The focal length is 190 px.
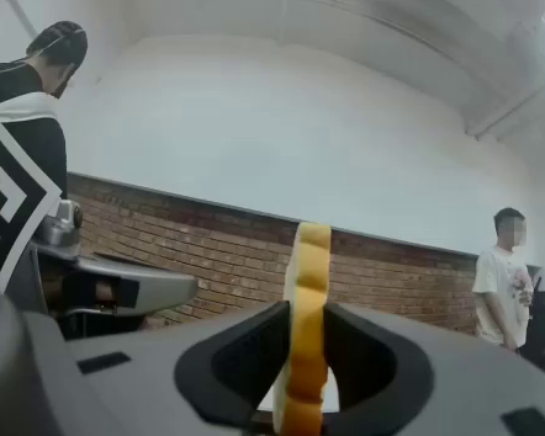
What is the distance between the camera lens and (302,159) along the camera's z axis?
1.068m

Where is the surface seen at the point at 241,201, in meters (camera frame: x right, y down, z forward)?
(-0.169, -0.088, 1.009)

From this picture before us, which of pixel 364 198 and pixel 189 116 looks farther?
pixel 189 116

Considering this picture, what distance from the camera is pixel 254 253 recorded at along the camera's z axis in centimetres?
108.1

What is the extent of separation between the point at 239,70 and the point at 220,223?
117.6 centimetres

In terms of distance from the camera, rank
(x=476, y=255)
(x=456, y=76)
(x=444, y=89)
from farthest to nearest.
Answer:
(x=444, y=89), (x=456, y=76), (x=476, y=255)

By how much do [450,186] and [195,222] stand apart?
186.4cm

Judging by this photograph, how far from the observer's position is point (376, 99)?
121.7 centimetres

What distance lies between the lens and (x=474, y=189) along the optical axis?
3.382 ft

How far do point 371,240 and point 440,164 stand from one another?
916 millimetres

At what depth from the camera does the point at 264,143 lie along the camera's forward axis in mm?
1093

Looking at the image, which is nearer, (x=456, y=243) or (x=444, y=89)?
(x=456, y=243)

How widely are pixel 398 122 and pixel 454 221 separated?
906mm

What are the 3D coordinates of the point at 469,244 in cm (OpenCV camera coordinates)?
(146.4, 22.0, 92.0)

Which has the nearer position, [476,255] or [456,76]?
[476,255]

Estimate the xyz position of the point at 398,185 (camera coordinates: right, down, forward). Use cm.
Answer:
(82.3, -21.9, 103.2)

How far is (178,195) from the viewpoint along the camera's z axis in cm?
102.3

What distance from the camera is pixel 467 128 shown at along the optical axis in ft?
3.949

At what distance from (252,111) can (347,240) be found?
3.434 ft

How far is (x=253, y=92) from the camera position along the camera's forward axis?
1194 millimetres

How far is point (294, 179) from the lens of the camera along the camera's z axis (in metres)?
1.038

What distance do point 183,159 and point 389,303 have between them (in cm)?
155.8

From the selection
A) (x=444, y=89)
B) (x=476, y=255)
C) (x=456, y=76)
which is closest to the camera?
(x=476, y=255)
